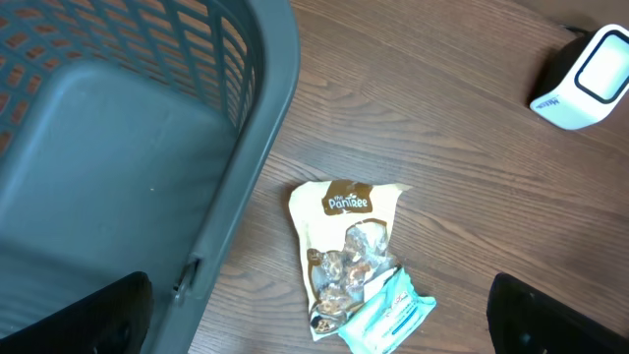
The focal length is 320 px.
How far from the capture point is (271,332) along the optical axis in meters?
0.42

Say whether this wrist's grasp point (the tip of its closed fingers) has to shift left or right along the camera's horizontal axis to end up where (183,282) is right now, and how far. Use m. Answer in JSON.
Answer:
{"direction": "left", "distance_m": 0.060}

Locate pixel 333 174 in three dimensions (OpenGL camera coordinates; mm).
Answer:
(24, 5, -446)

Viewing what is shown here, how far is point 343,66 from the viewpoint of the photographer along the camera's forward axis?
1.504ft

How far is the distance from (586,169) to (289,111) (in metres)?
0.49

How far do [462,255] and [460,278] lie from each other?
35 millimetres

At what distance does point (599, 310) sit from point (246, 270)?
21.81 inches

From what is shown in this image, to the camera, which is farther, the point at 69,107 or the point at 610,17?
the point at 610,17

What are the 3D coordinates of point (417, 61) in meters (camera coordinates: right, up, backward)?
(0.151, 0.175, -0.477)

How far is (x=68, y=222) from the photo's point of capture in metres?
0.37

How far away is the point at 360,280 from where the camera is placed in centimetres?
41.9

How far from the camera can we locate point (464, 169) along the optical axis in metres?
0.48

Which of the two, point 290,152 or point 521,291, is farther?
point 290,152

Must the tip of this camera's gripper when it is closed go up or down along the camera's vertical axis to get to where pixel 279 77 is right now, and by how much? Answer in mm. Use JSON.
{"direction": "up", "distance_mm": 84}

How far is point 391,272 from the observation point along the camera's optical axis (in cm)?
43.0

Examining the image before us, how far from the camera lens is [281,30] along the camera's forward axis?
159 millimetres

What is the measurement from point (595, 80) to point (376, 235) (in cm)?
37.5

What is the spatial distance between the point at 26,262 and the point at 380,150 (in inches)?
17.85

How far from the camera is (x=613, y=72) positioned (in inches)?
17.27

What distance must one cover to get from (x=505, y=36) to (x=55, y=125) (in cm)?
64.2

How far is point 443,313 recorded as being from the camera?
46.0 centimetres

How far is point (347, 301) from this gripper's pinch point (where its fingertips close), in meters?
0.35

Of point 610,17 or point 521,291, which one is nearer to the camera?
point 521,291

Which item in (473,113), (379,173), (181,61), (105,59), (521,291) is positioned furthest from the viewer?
(473,113)

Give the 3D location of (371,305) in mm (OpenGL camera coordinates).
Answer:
(72, -166, -416)

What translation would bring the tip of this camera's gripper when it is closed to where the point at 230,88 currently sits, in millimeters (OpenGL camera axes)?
(-83, 122, -216)

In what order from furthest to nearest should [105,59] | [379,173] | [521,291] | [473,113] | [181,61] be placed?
1. [473,113]
2. [379,173]
3. [105,59]
4. [181,61]
5. [521,291]
